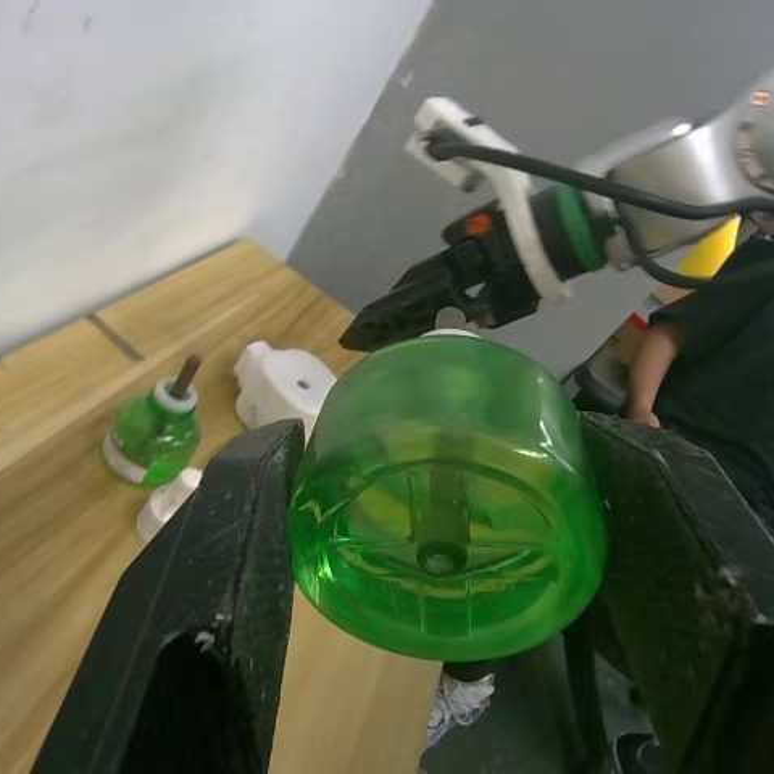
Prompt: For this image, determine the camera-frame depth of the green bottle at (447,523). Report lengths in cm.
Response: It's 8.4 cm away.

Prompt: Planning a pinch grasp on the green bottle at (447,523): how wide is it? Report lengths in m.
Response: It's about 0.039 m across.

